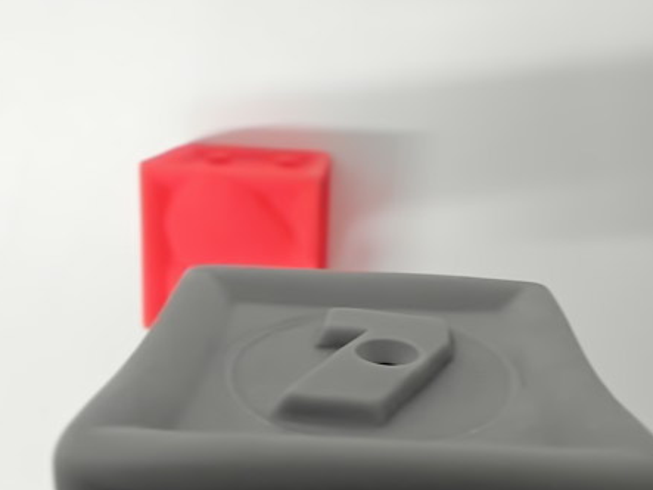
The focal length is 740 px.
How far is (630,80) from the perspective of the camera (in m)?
0.26

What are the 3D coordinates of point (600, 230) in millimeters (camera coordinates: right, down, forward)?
(103, -5, 275)

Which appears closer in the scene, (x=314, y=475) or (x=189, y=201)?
(x=314, y=475)

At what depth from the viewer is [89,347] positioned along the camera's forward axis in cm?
30.2

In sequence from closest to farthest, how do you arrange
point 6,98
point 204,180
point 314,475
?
1. point 314,475
2. point 204,180
3. point 6,98

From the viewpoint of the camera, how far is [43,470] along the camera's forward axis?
31.6cm

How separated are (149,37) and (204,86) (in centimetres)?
2.4

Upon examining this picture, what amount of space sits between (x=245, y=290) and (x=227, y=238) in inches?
5.23

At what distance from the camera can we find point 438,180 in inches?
10.85

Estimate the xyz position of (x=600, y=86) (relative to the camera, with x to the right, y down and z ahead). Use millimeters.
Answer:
(98, -56, 264)

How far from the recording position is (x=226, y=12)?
0.27 m

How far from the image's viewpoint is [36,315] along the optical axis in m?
0.30

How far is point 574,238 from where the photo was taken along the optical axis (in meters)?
0.28

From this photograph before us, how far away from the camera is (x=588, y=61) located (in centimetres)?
26.2

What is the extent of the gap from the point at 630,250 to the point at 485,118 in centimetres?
7.5

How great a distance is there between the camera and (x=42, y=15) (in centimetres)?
27.3

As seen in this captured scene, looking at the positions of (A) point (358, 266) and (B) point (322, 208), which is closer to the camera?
(B) point (322, 208)

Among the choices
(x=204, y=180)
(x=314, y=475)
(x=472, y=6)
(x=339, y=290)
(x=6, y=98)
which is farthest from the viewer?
(x=6, y=98)

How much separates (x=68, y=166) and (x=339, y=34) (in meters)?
0.11

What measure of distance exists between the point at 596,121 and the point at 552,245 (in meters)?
0.05

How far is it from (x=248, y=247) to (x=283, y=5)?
0.295 ft

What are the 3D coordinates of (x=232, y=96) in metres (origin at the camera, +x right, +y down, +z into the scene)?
(-0.034, -0.053, 0.275)

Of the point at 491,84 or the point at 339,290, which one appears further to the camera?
the point at 491,84
